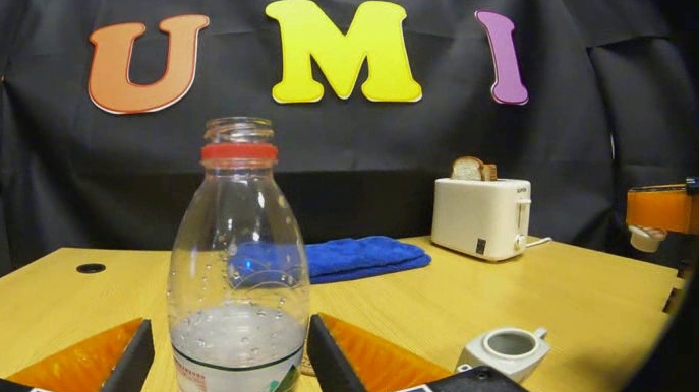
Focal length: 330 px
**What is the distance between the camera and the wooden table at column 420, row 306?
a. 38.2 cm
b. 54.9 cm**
a

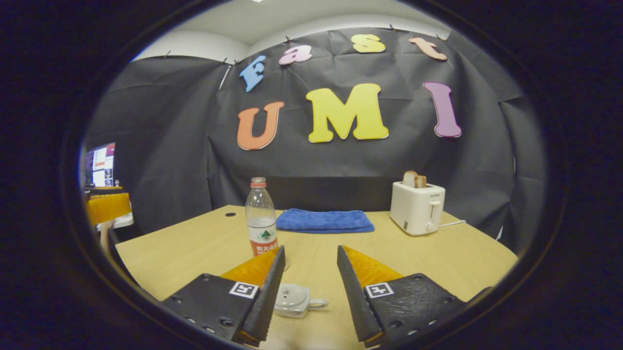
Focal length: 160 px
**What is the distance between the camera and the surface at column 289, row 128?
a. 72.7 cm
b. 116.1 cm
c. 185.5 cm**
a

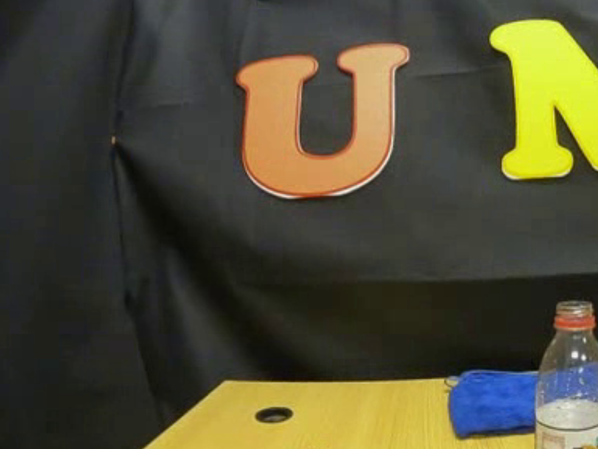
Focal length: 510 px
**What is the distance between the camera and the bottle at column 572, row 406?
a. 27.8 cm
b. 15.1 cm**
a

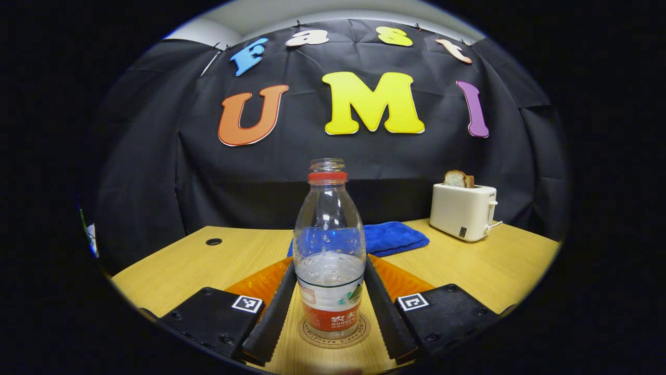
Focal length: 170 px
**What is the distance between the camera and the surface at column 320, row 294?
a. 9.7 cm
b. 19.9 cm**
a

